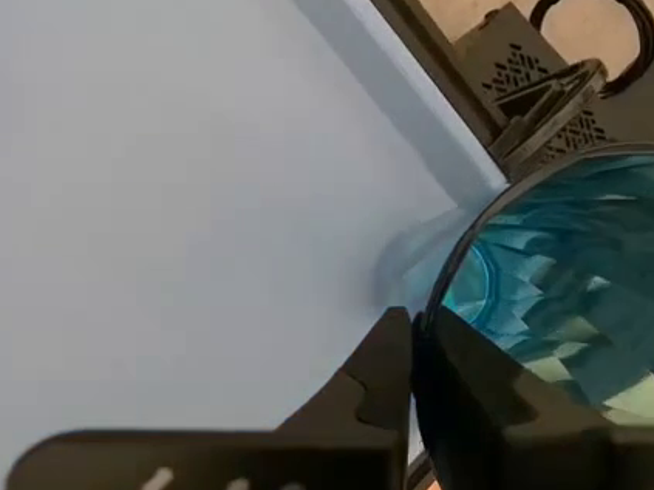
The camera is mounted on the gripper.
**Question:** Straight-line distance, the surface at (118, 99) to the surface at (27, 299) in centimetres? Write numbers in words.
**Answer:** Nine centimetres

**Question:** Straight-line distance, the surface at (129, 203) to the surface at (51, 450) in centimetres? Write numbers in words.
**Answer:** Nineteen centimetres

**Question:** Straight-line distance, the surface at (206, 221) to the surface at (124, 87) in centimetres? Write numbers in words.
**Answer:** Six centimetres

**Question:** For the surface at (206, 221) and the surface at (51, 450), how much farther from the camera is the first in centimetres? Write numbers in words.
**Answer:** Eighteen centimetres

